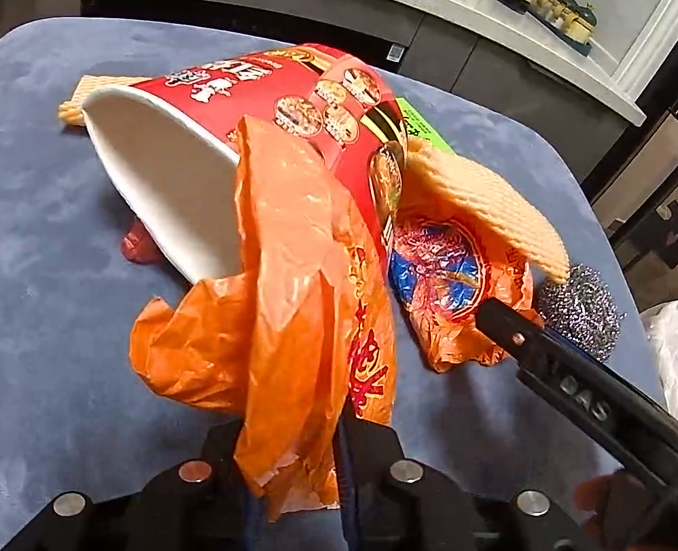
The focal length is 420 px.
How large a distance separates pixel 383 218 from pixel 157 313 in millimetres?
108

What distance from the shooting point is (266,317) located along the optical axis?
0.074m

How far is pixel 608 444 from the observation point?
0.112m

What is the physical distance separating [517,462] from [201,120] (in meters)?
0.230

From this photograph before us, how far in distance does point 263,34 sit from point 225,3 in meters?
0.088

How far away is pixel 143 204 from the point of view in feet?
0.537

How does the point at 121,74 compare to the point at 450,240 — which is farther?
the point at 121,74

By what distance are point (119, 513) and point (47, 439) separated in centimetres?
10.5

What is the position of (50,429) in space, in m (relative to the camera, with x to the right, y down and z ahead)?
(-0.119, 0.065, 0.136)

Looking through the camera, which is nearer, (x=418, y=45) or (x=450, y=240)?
(x=450, y=240)

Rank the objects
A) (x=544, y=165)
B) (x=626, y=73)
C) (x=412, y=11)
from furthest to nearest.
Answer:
(x=626, y=73) > (x=412, y=11) > (x=544, y=165)

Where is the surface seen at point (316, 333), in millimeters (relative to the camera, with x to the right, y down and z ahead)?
(-4, 11, 79)

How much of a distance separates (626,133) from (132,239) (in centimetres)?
113.0

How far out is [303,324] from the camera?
0.077 m

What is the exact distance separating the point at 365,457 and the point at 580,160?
1097mm

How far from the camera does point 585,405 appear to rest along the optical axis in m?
0.123

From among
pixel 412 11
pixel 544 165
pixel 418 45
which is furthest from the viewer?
pixel 418 45

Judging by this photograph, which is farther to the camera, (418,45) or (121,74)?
(418,45)

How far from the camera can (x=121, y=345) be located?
6.67 inches

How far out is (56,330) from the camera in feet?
0.524

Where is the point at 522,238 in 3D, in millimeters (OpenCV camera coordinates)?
(105, -21, 222)

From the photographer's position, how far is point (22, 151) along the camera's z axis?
20.6 centimetres

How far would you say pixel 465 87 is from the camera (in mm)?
751
